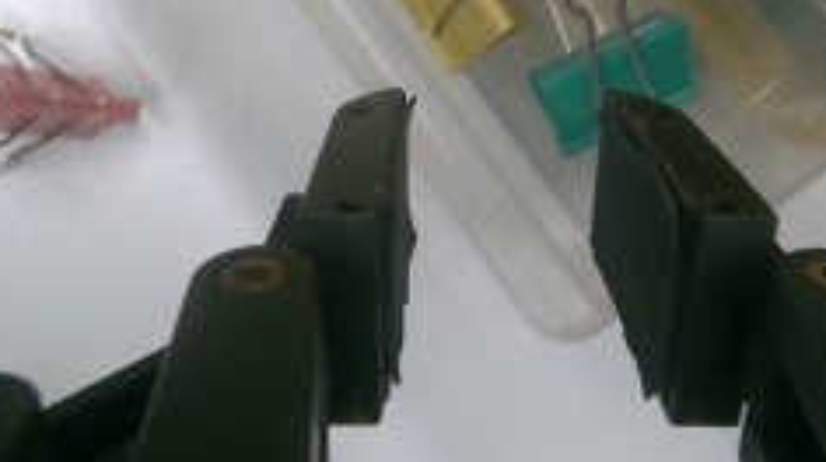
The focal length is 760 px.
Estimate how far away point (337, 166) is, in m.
0.087
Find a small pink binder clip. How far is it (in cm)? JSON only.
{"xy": [29, 103], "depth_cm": 20.5}
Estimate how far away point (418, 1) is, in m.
0.211
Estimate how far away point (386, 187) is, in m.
0.083
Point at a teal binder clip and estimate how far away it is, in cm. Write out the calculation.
Position in the image: (638, 57)
Opposite edges: (534, 85), (676, 16)
Size in pixels = sqrt((676 - 534)^2 + (85 - 16)^2) = 158 px
Actual size: about 4.1 cm
Depth = focal length * actual size / size in pixels = 760 * 4.1 / 158 = 19.7 cm
